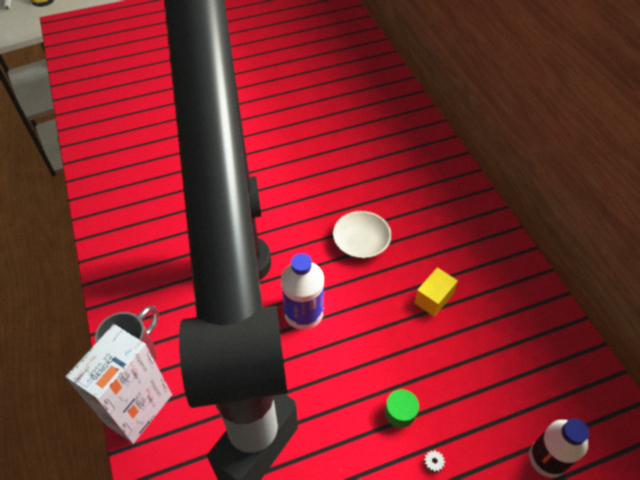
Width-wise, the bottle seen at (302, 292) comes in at 2.4 inches.
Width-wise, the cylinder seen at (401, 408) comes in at 1.8 inches.
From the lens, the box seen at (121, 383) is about 29.7 inches away.
